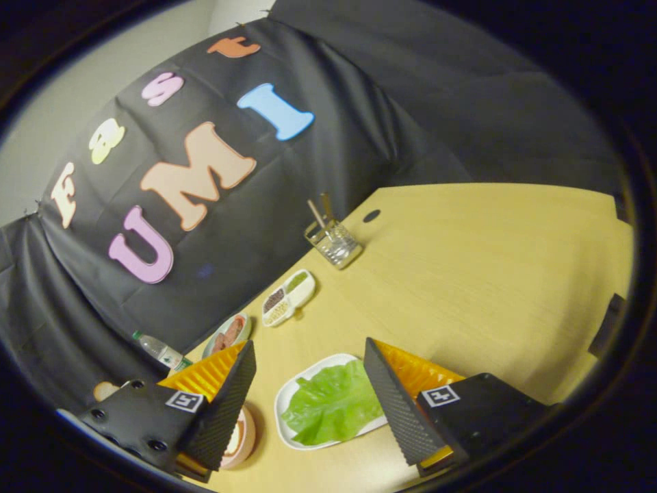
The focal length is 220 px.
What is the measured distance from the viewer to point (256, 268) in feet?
2.69

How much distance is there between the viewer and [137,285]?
2.266ft

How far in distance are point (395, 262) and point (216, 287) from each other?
717 mm

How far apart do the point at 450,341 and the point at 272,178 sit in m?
0.78

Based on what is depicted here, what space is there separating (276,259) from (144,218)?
58.2 centimetres

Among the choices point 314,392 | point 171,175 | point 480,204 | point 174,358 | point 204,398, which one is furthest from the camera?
point 171,175

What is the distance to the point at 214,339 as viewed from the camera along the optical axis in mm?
559

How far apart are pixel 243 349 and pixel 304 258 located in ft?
2.02

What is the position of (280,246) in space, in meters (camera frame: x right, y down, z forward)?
(-0.177, 0.001, 0.826)

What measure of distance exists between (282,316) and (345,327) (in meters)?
0.18

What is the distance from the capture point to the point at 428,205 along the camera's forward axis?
0.45 meters

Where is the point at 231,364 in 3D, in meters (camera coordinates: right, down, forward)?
(-0.051, 0.072, 0.096)

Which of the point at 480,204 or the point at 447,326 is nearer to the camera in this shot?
the point at 447,326

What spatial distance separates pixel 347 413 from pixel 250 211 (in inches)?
29.92

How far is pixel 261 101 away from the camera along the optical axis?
681mm

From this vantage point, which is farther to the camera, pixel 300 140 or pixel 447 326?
pixel 300 140

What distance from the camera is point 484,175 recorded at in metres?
0.67

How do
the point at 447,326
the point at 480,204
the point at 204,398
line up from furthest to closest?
1. the point at 480,204
2. the point at 447,326
3. the point at 204,398

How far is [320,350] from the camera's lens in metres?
0.30

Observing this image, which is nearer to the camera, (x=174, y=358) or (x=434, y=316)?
(x=434, y=316)

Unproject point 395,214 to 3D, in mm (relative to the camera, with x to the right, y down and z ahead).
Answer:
(165, -90, 532)

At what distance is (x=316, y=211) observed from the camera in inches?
20.78

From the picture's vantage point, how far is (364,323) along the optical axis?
29.1 centimetres
